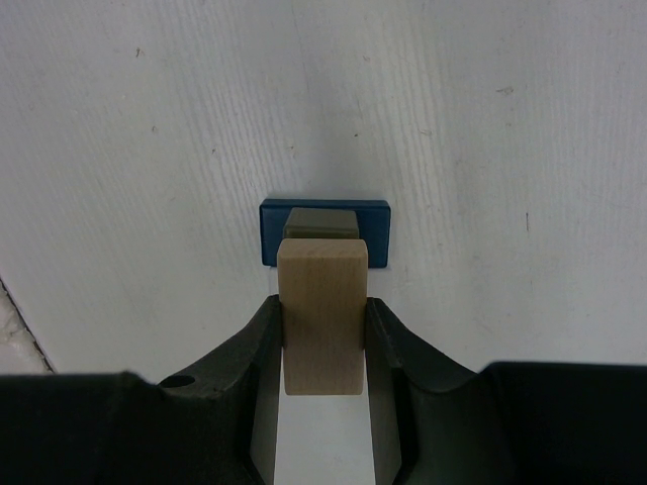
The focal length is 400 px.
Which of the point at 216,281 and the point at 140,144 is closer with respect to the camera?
the point at 140,144

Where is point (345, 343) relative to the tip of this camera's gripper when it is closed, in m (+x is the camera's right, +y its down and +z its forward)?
(0.006, 0.014, -0.013)

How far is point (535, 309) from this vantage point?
0.207 m

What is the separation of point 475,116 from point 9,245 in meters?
0.235

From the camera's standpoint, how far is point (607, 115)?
0.567 ft

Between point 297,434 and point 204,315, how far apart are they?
9.4cm

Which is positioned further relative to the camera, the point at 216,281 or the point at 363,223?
the point at 216,281

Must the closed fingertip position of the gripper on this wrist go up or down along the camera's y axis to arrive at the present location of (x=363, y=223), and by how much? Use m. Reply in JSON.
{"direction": "up", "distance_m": 0.029}

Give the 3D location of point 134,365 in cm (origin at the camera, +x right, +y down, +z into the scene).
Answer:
(-11.1, 6.6, 22.3)

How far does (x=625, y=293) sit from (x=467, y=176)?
106 mm

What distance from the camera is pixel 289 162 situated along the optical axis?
0.182 metres

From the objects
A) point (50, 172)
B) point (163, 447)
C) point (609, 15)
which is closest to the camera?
point (163, 447)

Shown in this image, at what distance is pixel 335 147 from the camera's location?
0.180m

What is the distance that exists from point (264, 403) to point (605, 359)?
0.712 feet

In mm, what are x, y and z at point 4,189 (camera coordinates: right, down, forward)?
(-157, -29, 189)

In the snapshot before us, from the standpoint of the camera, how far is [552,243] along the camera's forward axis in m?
0.194

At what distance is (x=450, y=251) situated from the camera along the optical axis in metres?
0.197

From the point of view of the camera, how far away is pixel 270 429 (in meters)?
0.085

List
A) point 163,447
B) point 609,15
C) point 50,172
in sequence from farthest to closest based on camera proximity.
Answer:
point 50,172 → point 609,15 → point 163,447

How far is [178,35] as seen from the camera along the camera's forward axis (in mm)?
165

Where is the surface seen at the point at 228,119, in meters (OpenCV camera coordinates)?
(-0.046, -0.057, 0.176)

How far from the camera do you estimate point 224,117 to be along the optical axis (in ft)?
0.578

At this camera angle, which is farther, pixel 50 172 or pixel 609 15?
pixel 50 172

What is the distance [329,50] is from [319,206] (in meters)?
0.066

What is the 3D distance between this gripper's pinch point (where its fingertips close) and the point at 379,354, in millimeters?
62

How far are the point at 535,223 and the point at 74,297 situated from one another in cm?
23.8

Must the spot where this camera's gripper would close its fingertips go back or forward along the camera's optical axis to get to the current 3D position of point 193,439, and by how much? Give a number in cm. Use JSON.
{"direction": "back", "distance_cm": 10.2}
